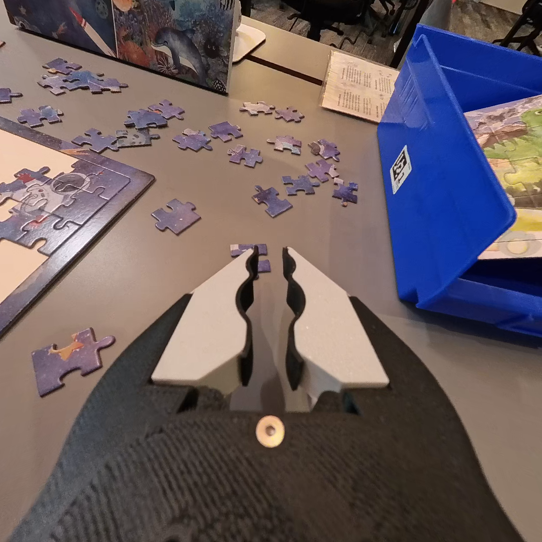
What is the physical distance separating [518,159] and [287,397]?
302 millimetres

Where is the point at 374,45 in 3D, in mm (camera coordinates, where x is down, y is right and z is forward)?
(-2428, 1112, 2496)

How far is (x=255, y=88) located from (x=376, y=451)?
417 mm

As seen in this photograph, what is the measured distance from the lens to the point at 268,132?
0.938 feet

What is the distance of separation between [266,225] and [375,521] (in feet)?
0.641

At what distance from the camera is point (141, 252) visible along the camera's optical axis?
0.599 ft

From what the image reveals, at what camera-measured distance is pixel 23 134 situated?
8.73 inches

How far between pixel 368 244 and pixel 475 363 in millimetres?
123

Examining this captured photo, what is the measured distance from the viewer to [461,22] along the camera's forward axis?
3512 millimetres

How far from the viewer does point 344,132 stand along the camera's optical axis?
12.27 inches

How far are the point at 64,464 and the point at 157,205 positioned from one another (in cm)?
19.5

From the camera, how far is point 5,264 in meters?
0.161

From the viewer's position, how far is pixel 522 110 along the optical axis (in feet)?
0.828

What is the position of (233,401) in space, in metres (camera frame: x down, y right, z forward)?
(0.080, -0.023, 0.144)

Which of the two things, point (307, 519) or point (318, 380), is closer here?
point (307, 519)

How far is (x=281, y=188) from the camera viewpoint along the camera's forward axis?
0.793 ft

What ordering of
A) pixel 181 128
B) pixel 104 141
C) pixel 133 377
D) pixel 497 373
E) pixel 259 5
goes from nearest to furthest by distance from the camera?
1. pixel 133 377
2. pixel 497 373
3. pixel 104 141
4. pixel 181 128
5. pixel 259 5

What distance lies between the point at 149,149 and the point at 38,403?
0.228m

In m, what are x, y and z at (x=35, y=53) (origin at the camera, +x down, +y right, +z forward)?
(-0.272, -0.294, 0.291)

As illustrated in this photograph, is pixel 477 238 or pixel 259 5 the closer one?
pixel 477 238

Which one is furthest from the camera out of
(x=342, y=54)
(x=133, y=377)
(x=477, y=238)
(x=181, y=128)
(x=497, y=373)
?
(x=342, y=54)

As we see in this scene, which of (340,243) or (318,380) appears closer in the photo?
(318,380)

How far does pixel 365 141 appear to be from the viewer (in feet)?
1.012
